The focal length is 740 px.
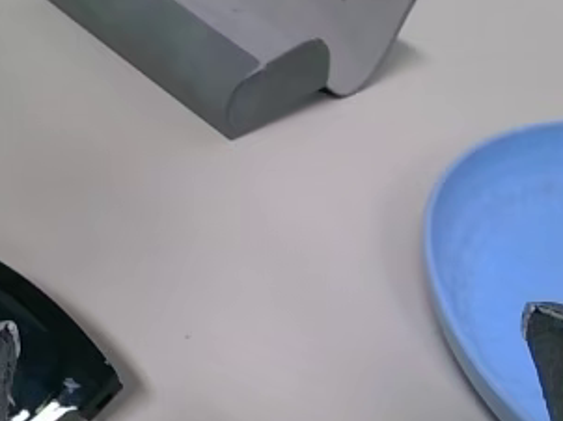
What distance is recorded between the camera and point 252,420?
20.4cm

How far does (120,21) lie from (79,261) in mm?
138

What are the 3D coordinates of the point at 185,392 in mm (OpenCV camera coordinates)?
(-28, 53, 208)

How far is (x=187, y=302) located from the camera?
0.772 feet

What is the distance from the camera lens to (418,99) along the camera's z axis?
36.4 centimetres

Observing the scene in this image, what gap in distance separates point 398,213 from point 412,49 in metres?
0.14

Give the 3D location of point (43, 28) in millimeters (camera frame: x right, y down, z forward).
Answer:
(-118, -90, 367)

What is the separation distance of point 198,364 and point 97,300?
4.1 cm

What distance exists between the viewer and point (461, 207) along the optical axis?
0.27m

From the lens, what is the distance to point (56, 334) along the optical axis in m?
0.19

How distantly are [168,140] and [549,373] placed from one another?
0.23m

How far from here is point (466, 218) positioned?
0.890 feet

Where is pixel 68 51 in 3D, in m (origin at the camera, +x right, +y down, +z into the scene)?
(-0.102, -0.076, 0.353)

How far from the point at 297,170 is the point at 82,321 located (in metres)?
0.12

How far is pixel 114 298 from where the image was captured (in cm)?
23.2

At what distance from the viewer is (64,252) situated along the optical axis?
0.806 ft

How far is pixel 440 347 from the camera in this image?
0.780 ft
